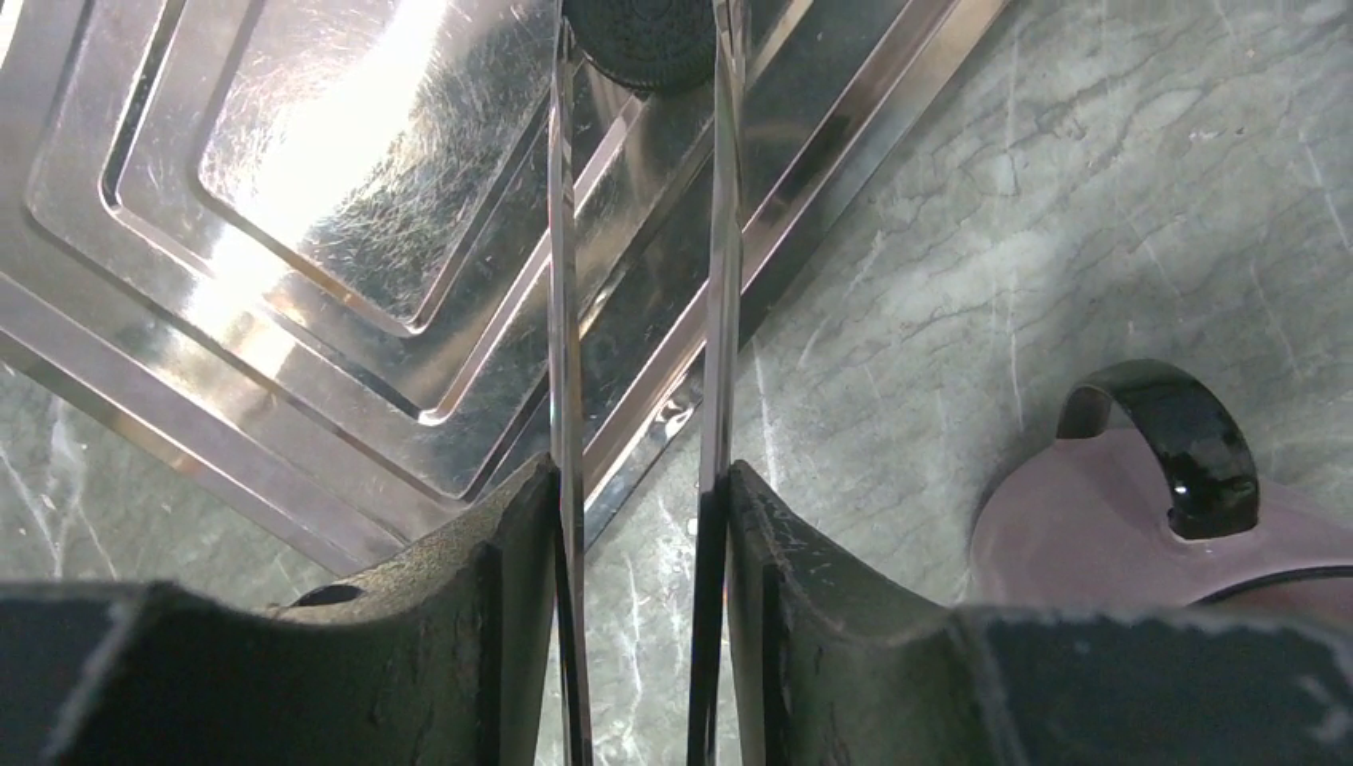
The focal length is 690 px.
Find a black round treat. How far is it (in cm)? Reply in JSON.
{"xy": [645, 39], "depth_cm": 17.7}
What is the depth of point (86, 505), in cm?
25.9
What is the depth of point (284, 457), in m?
0.241
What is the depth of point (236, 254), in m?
0.222
